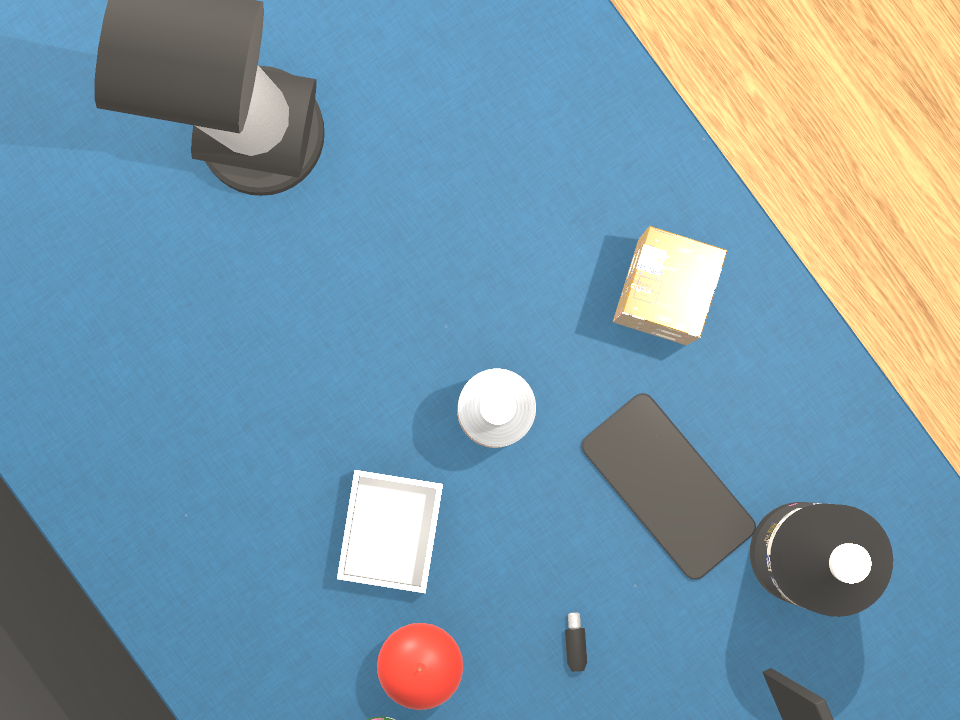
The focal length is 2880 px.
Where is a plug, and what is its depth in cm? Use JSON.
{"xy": [575, 644], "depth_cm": 246.3}
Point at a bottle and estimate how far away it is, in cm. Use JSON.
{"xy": [496, 408], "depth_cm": 235.0}
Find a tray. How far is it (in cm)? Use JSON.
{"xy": [389, 531], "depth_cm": 248.0}
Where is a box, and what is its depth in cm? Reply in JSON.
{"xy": [670, 286], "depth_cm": 235.8}
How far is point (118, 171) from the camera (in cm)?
249.2
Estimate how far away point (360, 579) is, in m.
2.453
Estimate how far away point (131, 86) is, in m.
1.755
